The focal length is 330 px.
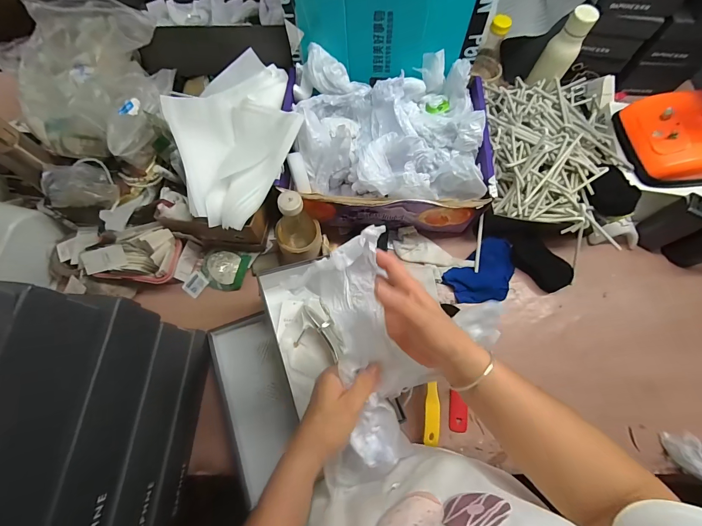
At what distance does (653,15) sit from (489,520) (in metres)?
1.00

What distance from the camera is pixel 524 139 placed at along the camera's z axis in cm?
63.5

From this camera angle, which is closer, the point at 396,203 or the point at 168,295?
the point at 396,203

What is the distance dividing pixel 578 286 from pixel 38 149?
1101mm

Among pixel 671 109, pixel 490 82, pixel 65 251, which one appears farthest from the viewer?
pixel 490 82

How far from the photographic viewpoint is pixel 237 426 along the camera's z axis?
1.859 ft

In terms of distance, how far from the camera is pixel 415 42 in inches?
23.90

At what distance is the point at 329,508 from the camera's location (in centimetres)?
36.4

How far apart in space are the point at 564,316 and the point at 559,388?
14.1cm

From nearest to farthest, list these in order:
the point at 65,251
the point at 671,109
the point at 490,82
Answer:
the point at 671,109
the point at 65,251
the point at 490,82

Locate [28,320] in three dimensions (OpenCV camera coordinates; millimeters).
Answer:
(-284, 51, 287)

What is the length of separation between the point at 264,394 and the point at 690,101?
927mm

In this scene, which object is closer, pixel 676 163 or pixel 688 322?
pixel 676 163

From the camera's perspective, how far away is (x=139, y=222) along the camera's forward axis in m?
0.61

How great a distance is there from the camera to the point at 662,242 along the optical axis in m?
0.68

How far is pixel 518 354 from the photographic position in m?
0.64

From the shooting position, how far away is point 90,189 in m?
0.58

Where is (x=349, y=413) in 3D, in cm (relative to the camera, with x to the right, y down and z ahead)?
(-0.2, 15.7, 33.9)

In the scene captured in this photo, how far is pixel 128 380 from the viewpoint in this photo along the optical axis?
1.300 ft

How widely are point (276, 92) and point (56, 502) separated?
68.4cm

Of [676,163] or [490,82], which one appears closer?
[676,163]

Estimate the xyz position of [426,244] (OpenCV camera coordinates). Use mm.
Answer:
(160, -39, 694)

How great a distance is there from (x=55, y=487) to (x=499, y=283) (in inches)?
27.52
